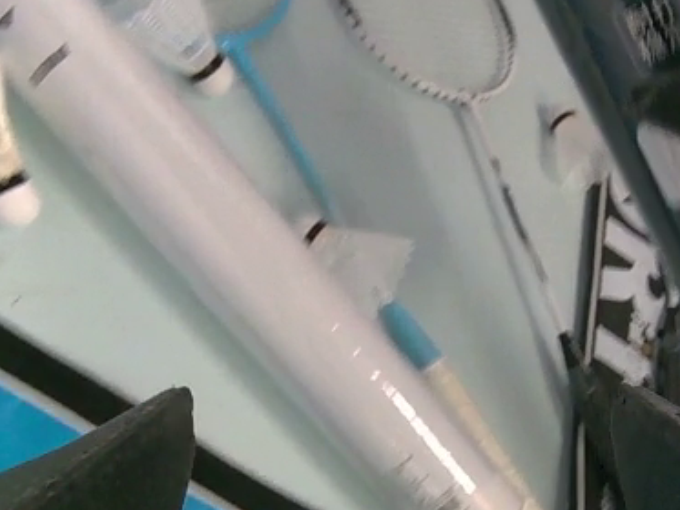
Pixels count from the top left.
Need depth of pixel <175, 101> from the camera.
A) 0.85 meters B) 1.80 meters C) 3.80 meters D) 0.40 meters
D
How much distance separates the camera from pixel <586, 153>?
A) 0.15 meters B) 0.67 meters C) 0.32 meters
B
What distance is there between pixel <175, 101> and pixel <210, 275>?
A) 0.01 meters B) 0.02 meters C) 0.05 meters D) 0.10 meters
D
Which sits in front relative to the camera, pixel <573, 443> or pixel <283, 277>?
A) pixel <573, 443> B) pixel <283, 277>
B
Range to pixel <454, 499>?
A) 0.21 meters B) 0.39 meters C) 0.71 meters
B
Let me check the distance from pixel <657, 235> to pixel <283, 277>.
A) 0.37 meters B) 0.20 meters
B
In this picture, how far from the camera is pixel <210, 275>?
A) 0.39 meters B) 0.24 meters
A
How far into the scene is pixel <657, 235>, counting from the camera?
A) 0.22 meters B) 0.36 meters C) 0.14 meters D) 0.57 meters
B
